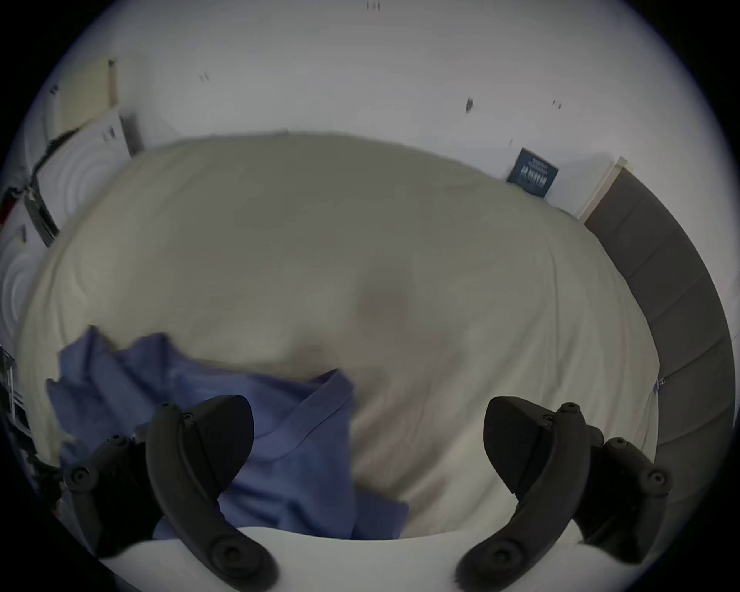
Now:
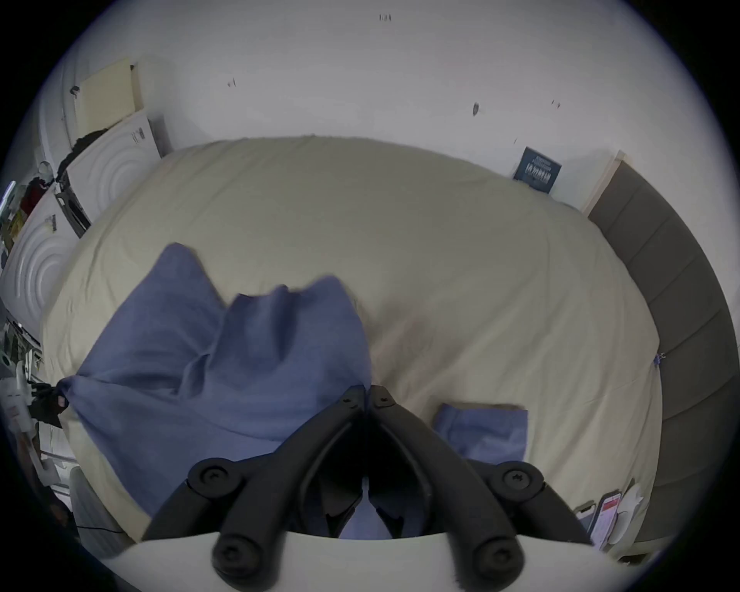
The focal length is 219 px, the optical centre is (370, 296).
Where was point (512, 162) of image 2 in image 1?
[506, 163]
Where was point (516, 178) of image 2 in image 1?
[509, 181]
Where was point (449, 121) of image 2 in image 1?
[439, 116]
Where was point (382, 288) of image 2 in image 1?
[351, 355]
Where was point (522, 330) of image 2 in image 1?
[527, 392]
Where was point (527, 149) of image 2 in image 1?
[523, 151]
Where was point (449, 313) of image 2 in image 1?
[440, 386]
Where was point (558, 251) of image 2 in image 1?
[563, 276]
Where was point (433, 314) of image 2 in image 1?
[419, 390]
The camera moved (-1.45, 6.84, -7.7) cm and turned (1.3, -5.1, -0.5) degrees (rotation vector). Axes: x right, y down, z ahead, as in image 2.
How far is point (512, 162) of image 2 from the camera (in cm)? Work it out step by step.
Match in image 1: (506, 163)
Lens distortion: too large to triangulate
Depth ≈ 60.3 cm
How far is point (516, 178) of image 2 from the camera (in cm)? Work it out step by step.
Match in image 1: (509, 181)
Lens distortion: too large to triangulate
Depth ≈ 64.4 cm
